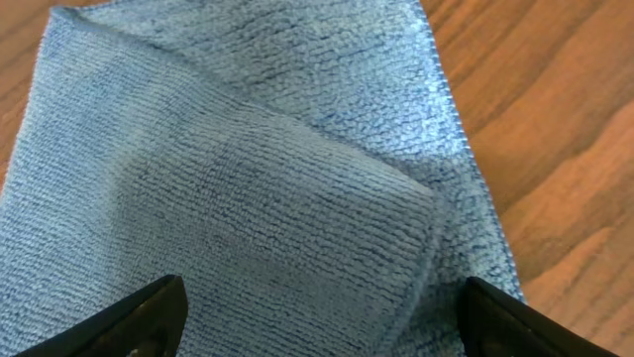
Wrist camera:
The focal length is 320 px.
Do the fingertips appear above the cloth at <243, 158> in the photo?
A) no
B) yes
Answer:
A) no
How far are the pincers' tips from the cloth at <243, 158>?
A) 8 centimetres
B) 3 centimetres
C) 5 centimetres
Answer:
C) 5 centimetres
